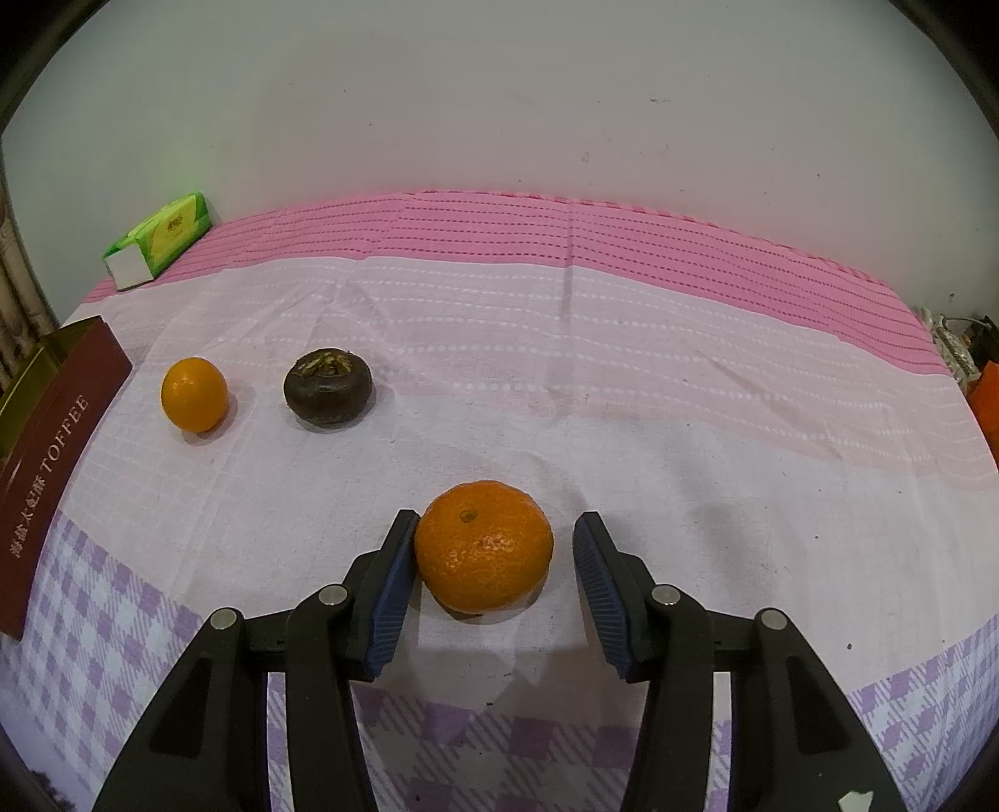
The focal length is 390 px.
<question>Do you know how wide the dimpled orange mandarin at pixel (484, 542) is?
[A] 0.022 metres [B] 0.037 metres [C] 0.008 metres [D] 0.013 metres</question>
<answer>B</answer>
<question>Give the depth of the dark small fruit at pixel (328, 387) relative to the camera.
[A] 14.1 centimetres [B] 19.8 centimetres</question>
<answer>A</answer>
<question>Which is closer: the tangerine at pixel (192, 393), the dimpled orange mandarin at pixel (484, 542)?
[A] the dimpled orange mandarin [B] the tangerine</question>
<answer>A</answer>
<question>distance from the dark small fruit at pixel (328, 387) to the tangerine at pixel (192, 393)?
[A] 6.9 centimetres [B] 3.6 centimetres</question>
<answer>A</answer>
